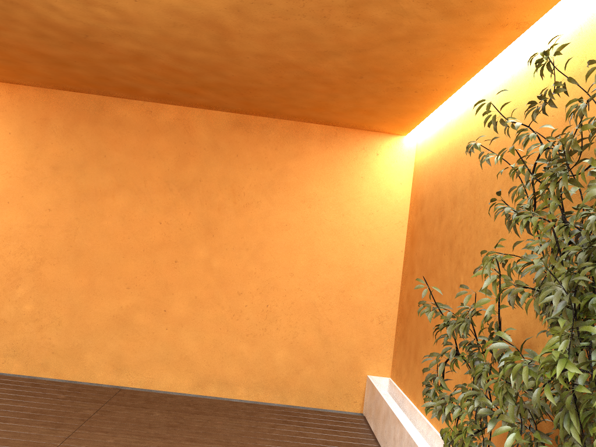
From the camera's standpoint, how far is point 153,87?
495cm

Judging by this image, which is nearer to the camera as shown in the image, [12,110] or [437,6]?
[437,6]

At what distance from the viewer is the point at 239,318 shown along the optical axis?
544 cm

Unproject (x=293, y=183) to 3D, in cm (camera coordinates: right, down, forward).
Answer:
(-5, -43, 554)

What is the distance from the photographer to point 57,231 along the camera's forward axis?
5.41 meters

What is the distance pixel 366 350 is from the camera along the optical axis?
18.0 feet

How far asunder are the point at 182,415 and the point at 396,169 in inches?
129

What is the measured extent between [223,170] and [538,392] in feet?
14.2

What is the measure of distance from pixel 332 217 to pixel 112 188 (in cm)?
235

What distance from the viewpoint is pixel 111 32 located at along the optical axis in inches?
145

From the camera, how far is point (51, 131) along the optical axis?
5.46 m

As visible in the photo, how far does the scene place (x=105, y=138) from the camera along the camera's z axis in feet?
18.0

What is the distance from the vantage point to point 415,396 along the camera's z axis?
4.53 meters

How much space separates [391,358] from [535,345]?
2.98 metres

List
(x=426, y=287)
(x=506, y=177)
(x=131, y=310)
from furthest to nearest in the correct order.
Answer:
(x=131, y=310)
(x=426, y=287)
(x=506, y=177)

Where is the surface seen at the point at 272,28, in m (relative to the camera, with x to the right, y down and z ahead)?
(-0.16, -1.24, 3.29)

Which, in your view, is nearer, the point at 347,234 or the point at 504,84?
the point at 504,84

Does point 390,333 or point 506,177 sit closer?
point 506,177

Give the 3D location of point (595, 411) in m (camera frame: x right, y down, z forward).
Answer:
(0.90, 0.57, 1.57)

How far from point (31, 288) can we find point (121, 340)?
1080 mm

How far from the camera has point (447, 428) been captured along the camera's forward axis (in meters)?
2.49

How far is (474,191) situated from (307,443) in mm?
2494

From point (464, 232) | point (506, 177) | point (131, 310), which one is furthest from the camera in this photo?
point (131, 310)
